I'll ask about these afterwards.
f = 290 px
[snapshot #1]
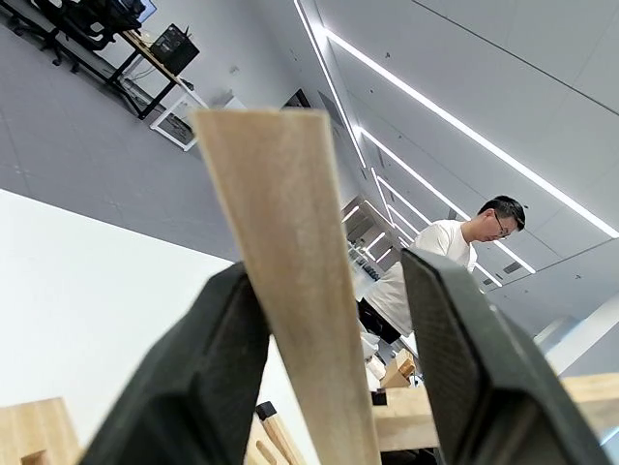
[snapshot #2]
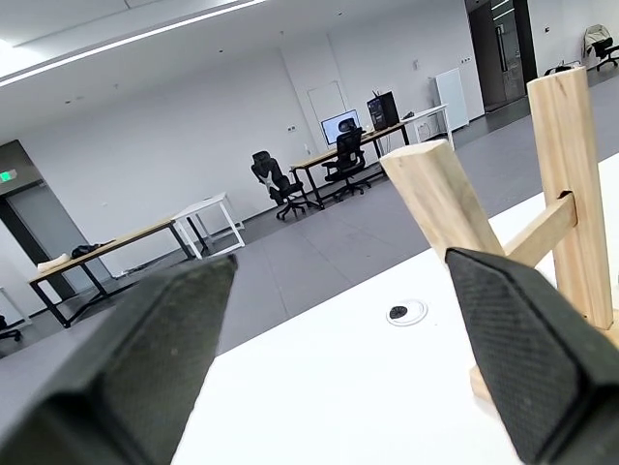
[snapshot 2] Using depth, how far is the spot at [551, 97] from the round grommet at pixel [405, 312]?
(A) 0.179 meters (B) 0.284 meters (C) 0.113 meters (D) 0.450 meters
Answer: B
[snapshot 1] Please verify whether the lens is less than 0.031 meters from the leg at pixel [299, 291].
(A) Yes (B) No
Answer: B
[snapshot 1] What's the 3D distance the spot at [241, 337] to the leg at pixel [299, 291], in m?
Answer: 0.018 meters.
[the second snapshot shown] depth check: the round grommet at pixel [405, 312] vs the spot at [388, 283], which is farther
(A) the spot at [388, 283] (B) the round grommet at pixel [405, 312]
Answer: A
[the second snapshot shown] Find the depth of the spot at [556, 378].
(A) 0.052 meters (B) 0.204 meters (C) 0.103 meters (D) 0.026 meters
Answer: A
